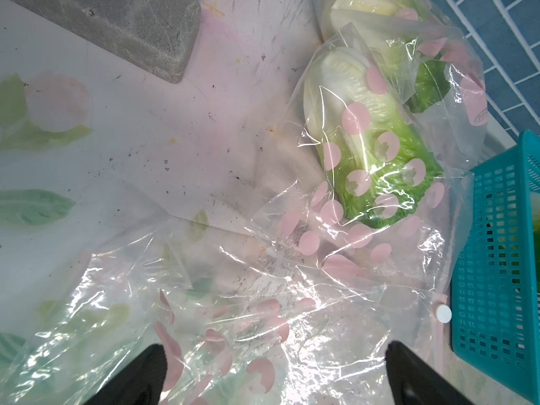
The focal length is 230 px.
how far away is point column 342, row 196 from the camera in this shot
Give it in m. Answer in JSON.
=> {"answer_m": 0.235}
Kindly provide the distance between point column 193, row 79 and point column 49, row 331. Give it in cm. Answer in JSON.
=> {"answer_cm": 22.8}
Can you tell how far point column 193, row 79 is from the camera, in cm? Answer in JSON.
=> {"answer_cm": 23.4}
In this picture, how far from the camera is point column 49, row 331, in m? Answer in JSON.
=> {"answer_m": 0.159}
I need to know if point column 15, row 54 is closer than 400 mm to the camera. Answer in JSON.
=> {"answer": true}
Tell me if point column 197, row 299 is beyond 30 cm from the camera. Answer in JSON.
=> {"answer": false}
